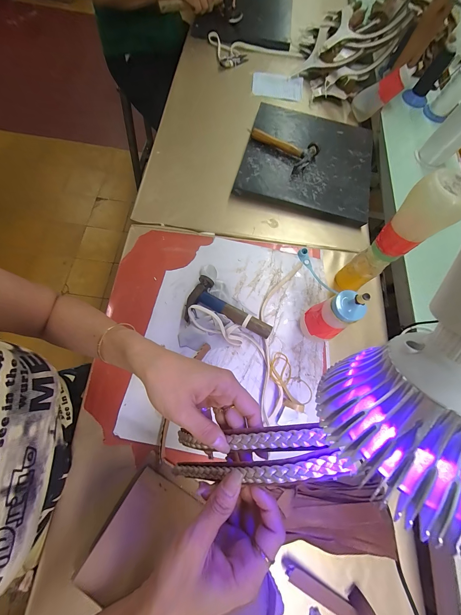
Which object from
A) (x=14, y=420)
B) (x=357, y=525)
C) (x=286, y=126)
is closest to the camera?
(x=14, y=420)

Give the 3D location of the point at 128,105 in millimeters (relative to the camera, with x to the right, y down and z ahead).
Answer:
(-412, -819, 962)

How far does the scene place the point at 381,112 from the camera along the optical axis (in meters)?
0.637

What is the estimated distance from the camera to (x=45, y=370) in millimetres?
250

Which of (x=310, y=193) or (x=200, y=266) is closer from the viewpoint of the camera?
(x=200, y=266)

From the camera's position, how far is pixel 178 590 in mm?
172

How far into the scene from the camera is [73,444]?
13.88 inches

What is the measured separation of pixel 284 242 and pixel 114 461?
496mm

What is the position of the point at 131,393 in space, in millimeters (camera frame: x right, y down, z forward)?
(-159, 139, 383)

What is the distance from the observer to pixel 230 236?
509mm

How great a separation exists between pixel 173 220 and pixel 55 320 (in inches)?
12.29

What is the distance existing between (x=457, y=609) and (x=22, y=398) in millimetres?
591

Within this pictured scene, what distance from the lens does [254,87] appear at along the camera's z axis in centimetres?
66.1

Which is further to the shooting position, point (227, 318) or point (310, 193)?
point (310, 193)

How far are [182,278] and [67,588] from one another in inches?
17.72

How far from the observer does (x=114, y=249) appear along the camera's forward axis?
124.1cm

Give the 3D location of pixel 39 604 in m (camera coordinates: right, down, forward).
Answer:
(-0.233, 0.362, 0.289)

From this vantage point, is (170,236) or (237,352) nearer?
(237,352)

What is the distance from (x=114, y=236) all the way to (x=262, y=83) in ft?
3.121

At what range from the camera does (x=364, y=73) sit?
0.660m

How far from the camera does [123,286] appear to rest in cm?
44.0

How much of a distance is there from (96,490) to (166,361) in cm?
27.6

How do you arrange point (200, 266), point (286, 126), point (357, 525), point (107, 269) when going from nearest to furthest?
1. point (357, 525)
2. point (200, 266)
3. point (286, 126)
4. point (107, 269)
